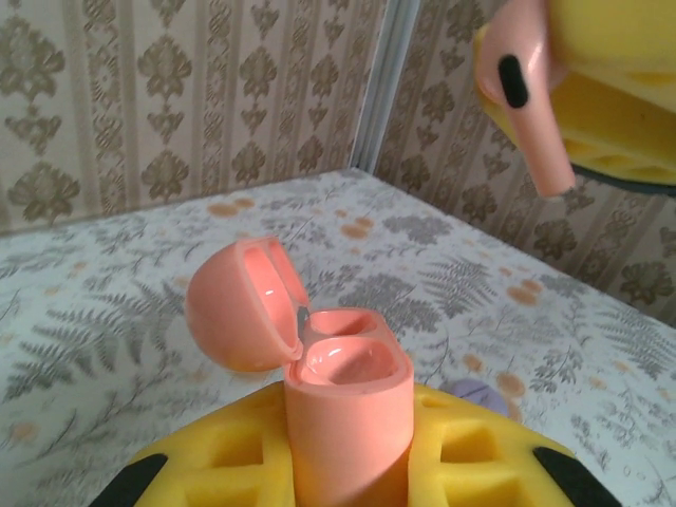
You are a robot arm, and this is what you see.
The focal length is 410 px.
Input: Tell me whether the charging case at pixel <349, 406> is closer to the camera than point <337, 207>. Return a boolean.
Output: True
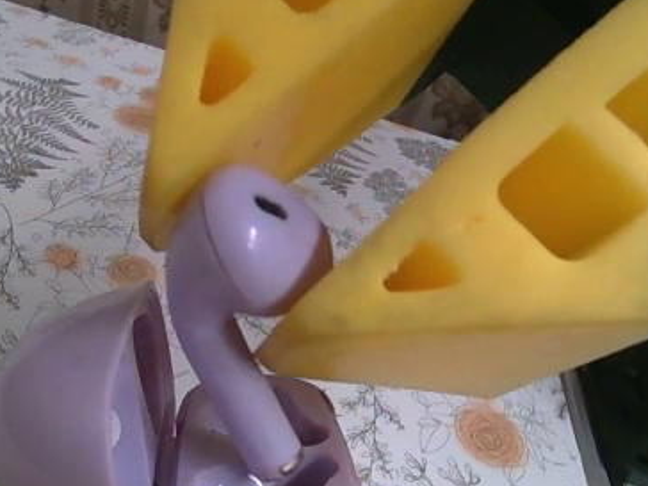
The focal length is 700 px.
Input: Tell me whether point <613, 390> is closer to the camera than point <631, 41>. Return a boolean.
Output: False
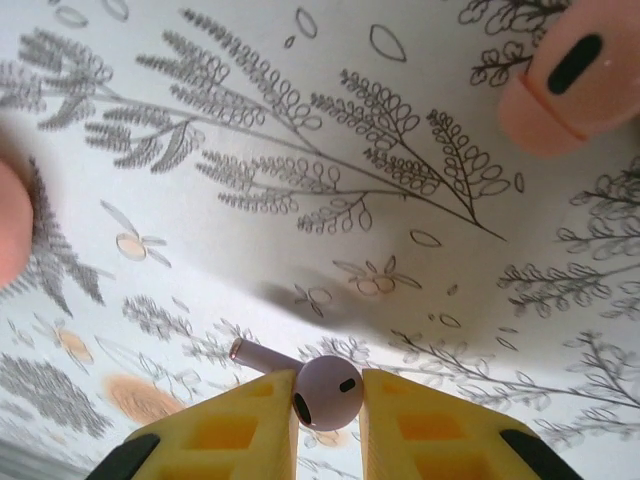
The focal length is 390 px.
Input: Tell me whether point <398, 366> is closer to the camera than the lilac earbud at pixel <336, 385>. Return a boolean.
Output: False
